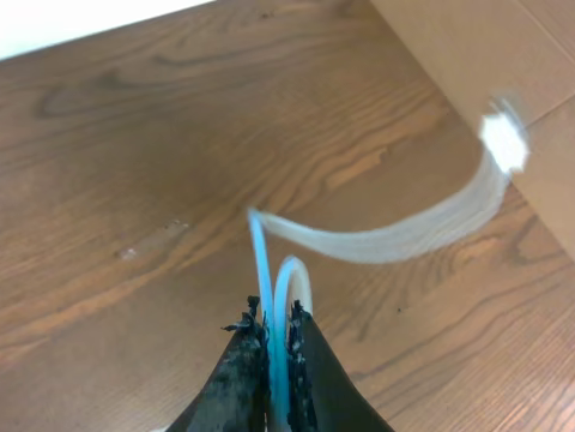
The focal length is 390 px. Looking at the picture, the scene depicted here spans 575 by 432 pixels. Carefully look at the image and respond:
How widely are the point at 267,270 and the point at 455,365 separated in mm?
255

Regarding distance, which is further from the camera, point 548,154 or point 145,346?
point 548,154

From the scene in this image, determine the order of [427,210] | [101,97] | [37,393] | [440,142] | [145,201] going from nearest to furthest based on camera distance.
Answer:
1. [37,393]
2. [145,201]
3. [101,97]
4. [427,210]
5. [440,142]

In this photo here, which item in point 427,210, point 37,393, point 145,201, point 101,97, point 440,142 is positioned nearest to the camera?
point 37,393

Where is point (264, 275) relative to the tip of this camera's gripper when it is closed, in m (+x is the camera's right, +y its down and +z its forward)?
(-0.024, 0.036, 0.369)

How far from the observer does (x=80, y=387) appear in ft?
1.249

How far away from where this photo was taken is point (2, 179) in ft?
1.424

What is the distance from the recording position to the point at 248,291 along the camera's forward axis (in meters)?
0.454

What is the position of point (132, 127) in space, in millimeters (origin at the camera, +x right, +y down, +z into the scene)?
(-201, -114, 494)

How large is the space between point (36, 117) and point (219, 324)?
0.344 metres

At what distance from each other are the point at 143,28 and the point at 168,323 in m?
0.421

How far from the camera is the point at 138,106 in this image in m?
0.507

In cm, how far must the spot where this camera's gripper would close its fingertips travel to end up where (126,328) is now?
36.6

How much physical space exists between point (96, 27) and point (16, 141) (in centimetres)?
18.8

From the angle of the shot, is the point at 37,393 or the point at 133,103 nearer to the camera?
the point at 37,393

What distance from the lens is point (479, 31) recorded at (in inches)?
21.95

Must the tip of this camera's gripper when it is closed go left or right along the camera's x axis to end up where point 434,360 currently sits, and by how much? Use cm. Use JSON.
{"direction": "right", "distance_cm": 18.0}

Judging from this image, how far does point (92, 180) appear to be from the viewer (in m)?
0.458

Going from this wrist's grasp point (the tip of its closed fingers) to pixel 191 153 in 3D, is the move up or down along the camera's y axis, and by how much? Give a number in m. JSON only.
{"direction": "up", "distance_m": 0.116}

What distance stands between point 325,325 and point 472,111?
418 mm

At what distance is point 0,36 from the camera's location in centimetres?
44.0

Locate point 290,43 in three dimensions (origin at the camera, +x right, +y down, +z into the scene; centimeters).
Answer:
(0.4, -26.8, 60.4)

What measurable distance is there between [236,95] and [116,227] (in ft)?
0.807

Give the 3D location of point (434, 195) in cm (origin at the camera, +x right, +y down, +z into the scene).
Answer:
(20.8, -3.0, 56.0)

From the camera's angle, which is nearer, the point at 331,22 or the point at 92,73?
the point at 92,73

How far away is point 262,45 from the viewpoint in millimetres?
591

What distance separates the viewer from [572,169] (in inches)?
21.44
